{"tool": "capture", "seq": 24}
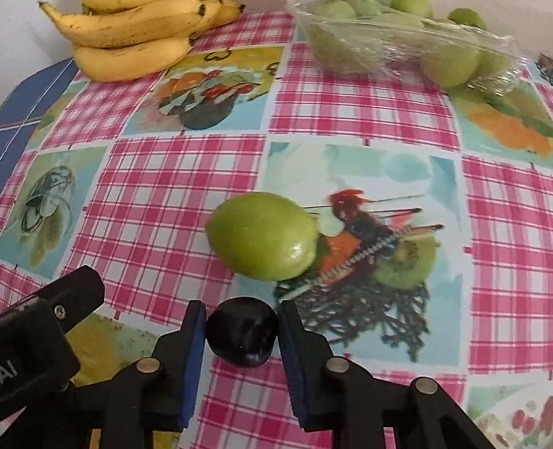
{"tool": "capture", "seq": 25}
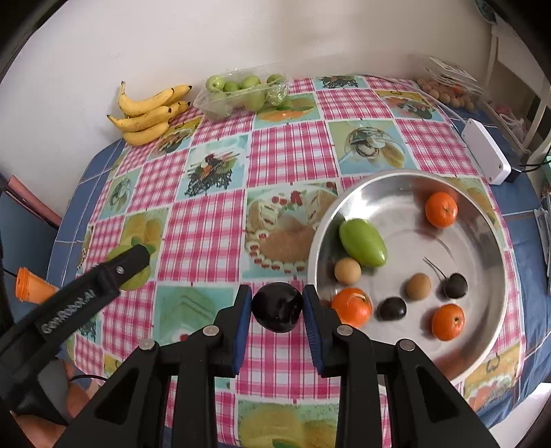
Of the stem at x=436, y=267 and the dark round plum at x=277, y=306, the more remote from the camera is the stem.
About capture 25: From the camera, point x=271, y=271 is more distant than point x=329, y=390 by 6.6cm.
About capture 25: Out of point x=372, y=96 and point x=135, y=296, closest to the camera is point x=135, y=296.
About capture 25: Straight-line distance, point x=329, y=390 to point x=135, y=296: 27.4cm.
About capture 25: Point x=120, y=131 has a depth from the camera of 49.3cm.
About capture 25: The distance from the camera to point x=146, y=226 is 29.6cm.
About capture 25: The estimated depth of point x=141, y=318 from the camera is 23.0cm.
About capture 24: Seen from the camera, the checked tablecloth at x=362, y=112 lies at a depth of 17.9cm.
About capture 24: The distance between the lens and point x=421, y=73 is 18.0cm.
